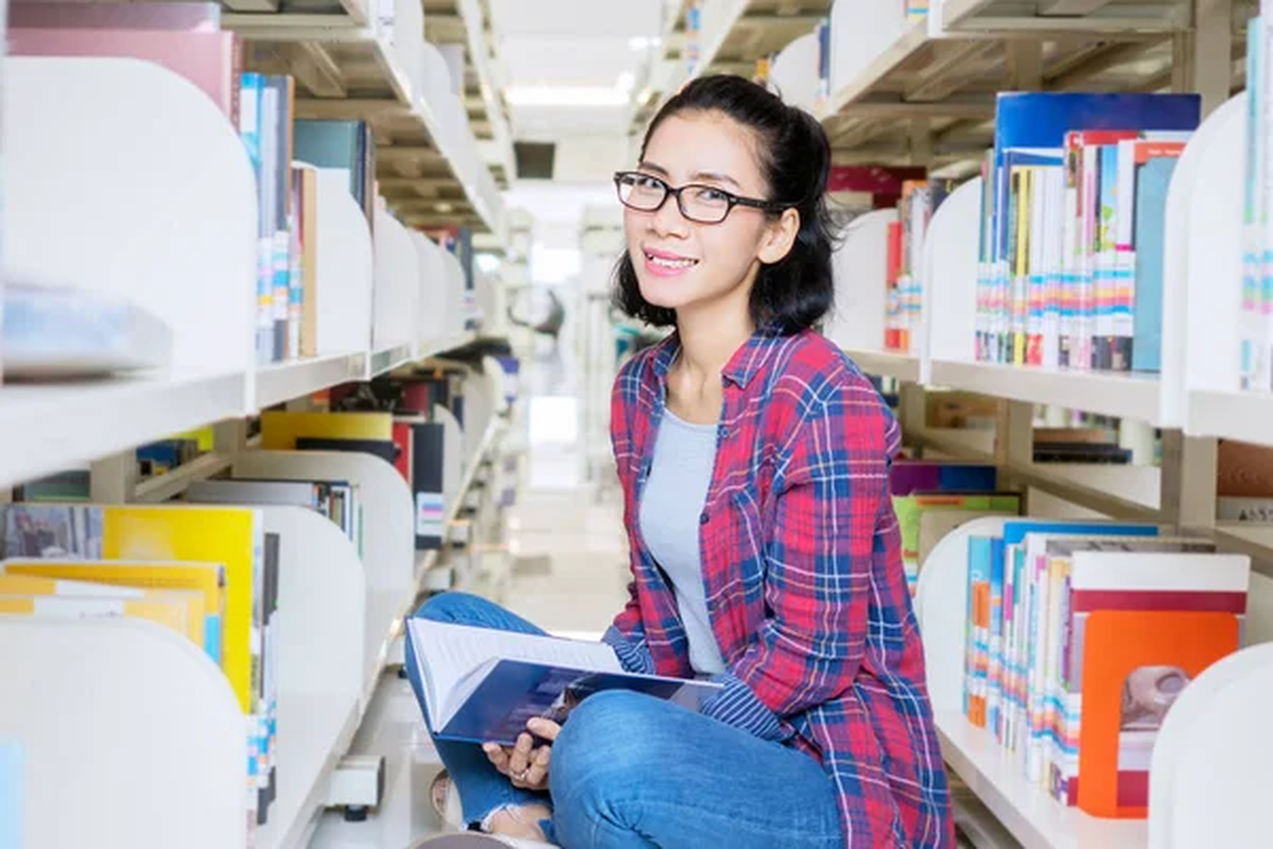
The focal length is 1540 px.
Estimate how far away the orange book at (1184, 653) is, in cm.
172.7
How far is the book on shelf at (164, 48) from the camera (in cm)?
144.6
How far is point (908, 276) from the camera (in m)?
2.820
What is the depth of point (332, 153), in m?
2.467
